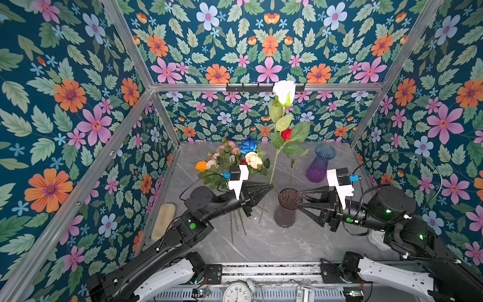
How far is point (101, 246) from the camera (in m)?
0.680
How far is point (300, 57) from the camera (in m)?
0.842
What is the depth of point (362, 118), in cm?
110.8
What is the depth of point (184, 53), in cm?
82.9
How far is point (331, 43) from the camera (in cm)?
80.0
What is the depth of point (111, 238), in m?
0.725
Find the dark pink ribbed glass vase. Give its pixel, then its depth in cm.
(289, 198), 77.8 cm
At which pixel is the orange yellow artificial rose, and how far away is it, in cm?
(201, 165), 105.0 cm
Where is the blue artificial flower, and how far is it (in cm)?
(249, 145), 61.1 cm
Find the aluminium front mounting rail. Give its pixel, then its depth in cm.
(265, 269), 78.1 cm
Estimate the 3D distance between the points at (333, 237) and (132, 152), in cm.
100.1
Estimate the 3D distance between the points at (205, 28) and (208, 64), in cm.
14.6
